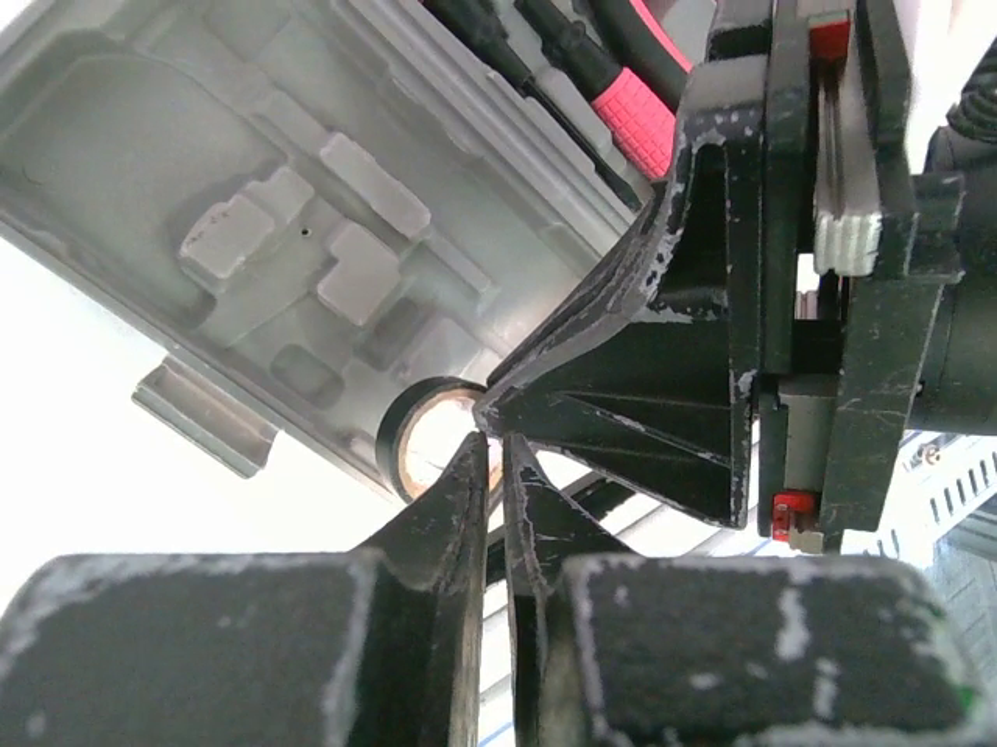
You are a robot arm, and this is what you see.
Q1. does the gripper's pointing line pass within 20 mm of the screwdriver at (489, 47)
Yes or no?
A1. No

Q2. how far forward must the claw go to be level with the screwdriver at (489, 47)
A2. Approximately 14.0 cm

